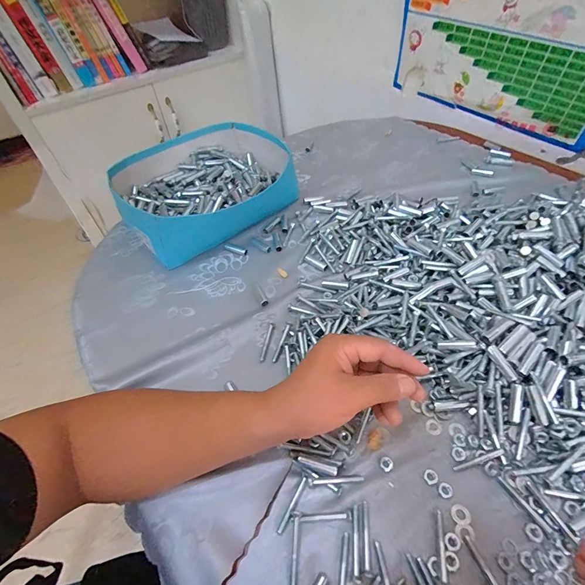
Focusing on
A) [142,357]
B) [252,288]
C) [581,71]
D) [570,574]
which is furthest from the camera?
[581,71]

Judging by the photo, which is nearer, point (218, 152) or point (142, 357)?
point (142, 357)

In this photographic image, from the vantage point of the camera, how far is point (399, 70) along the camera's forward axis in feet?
2.694

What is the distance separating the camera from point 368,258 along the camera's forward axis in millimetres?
506

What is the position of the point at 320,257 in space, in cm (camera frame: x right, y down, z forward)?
(4.4, -5.5, 52.1)

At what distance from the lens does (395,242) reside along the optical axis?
0.501 metres

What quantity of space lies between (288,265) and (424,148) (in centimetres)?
45.6

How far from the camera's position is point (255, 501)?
313mm

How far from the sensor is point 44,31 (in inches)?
34.94

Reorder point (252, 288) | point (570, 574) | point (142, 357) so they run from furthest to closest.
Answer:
point (252, 288) > point (142, 357) > point (570, 574)

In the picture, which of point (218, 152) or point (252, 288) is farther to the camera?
point (218, 152)

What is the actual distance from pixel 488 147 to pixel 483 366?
0.559 metres

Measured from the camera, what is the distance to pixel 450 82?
738 millimetres

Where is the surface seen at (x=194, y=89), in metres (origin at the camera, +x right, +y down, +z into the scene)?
(-0.347, -0.717, 1.159)

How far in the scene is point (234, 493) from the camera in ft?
1.040

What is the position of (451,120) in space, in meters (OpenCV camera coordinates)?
(0.378, -0.410, 0.781)

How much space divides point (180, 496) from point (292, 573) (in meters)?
0.123

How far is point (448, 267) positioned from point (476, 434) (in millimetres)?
221

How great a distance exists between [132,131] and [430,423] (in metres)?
1.176

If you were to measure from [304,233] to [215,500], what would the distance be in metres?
0.398

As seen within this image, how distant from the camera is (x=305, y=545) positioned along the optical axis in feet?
0.952

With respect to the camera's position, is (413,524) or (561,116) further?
(561,116)

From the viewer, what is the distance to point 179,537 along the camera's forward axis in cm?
30.0
